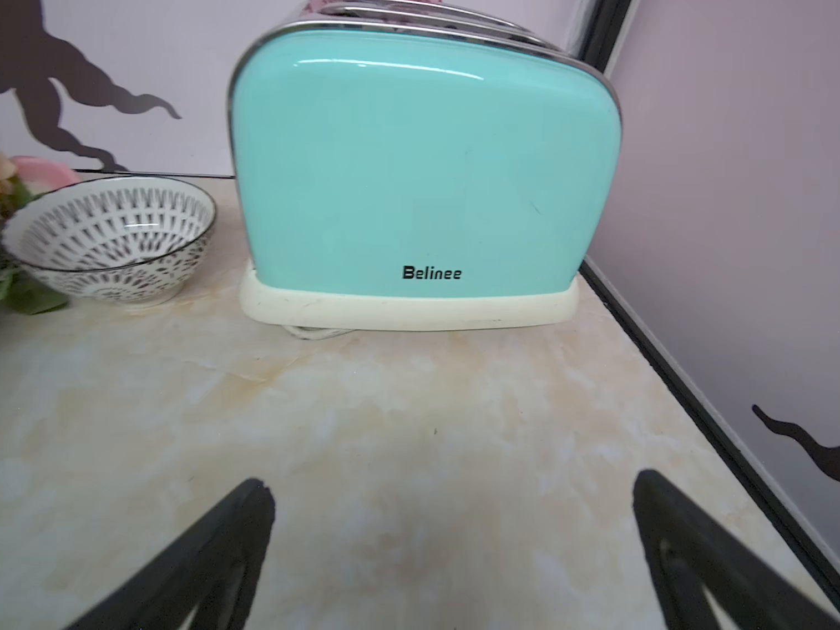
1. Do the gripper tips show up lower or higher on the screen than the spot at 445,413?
Lower.
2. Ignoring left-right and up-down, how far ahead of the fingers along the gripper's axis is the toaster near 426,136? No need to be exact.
6 inches.
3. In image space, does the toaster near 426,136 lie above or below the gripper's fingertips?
Above.
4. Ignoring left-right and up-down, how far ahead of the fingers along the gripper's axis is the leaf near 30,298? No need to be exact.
6 inches.
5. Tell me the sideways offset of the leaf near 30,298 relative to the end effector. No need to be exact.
12 inches left.
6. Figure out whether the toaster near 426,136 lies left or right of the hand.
Left.
